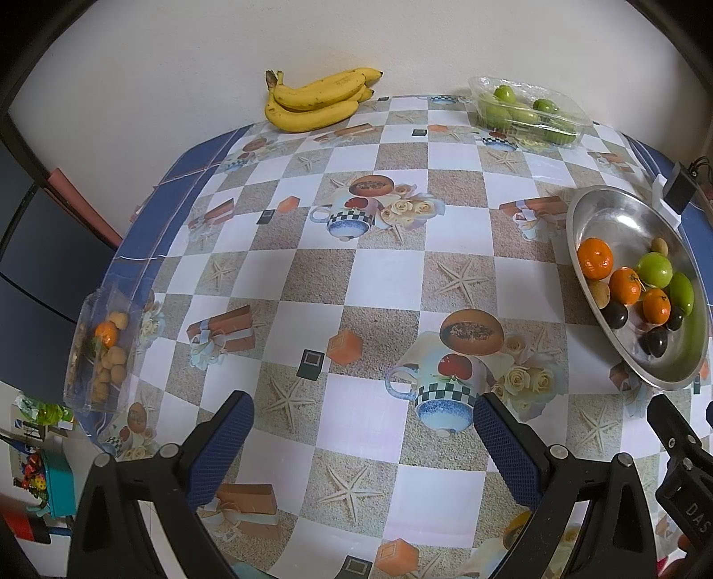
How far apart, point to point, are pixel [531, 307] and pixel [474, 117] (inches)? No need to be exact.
About 13 inches apart.

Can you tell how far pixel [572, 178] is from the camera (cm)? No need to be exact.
25 centimeters.

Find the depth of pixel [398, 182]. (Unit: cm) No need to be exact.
29 centimeters.

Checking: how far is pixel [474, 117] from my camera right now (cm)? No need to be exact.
Roughly 33 centimeters.

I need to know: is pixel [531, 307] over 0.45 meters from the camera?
no

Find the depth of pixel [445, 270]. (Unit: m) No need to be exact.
The depth is 0.24 meters.

